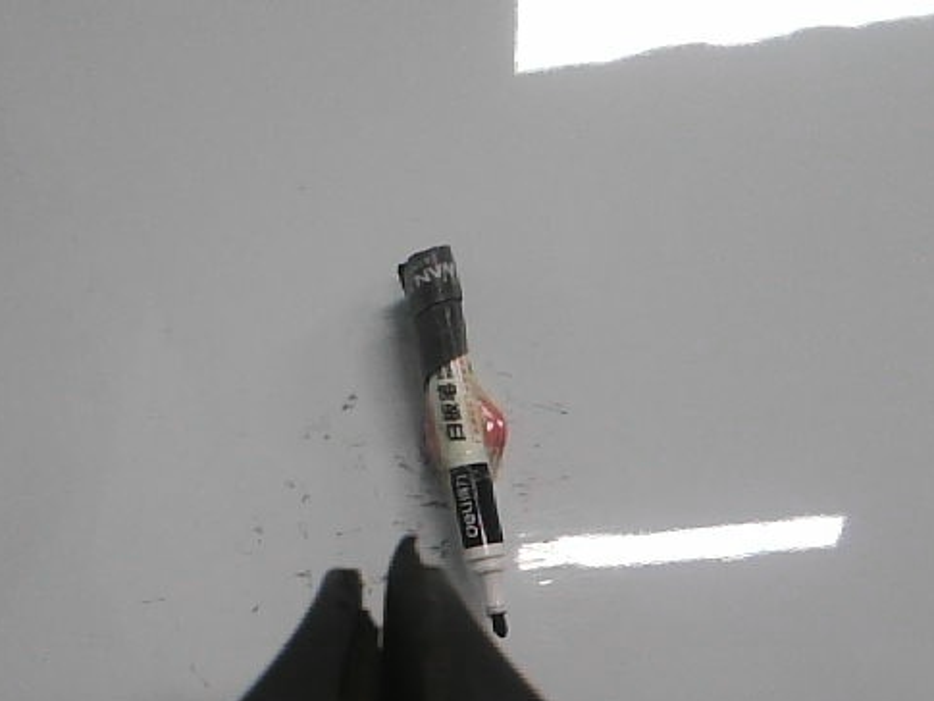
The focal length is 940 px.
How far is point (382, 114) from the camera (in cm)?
37.7
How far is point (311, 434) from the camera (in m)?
0.353
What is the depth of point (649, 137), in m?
0.368
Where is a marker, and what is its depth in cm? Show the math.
Position in the image: (463, 428)
Edge pixels: (411, 256), (505, 562)
Size in pixels = √((505 − 411)² + (562 − 256)²) = 320 px
Actual size ≈ 11.2 cm
Depth = focal length × actual size ÷ size in pixels = 940 × 11.2 ÷ 320 = 32.9 cm
